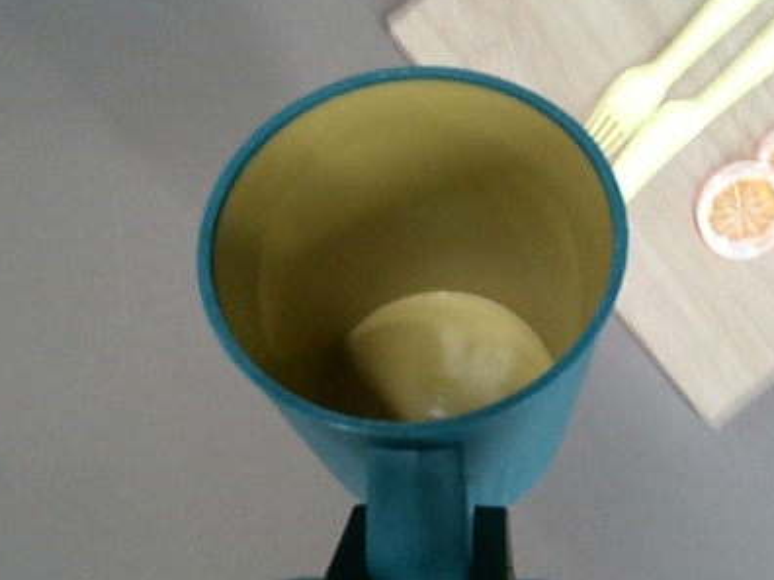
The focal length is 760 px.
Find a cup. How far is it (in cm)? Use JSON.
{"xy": [415, 235], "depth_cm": 19.9}
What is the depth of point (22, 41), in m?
0.41
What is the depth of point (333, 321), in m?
0.20
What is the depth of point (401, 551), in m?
0.13
